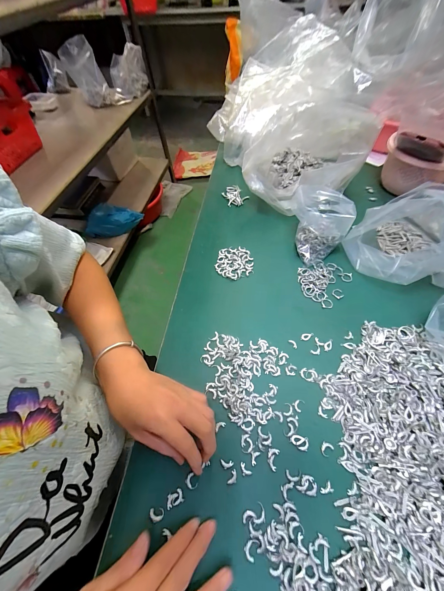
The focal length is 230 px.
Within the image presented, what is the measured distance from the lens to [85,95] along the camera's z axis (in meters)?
1.153

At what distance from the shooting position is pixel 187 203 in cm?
159.2

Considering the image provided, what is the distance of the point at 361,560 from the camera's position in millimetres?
206

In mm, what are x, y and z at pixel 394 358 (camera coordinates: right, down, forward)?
(221, 81, 292)

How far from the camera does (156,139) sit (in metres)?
2.066

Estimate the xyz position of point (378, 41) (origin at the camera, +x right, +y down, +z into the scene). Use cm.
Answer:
(37.6, -61.0, 54.6)

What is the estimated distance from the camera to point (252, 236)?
1.451 ft

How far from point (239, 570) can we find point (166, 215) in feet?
5.236

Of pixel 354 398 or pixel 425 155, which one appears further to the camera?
pixel 425 155

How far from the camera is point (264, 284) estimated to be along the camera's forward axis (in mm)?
386

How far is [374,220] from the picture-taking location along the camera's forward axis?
0.363m

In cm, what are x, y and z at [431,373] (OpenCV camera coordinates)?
(26.2, 9.7, 28.4)

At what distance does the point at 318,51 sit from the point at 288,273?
50.3 centimetres

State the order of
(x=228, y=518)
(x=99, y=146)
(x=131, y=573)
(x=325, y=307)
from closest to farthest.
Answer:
(x=131, y=573) < (x=228, y=518) < (x=325, y=307) < (x=99, y=146)

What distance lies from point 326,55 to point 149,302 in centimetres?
113.9

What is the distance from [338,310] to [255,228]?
0.722ft

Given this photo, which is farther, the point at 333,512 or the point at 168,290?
the point at 168,290

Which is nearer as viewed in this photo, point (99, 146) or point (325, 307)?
point (325, 307)

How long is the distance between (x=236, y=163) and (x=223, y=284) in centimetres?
36.8

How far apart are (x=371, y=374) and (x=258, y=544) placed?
21.8 centimetres

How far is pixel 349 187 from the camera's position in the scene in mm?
476

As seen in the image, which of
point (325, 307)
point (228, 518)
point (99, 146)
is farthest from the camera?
point (99, 146)

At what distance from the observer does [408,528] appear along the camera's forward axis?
8.51 inches
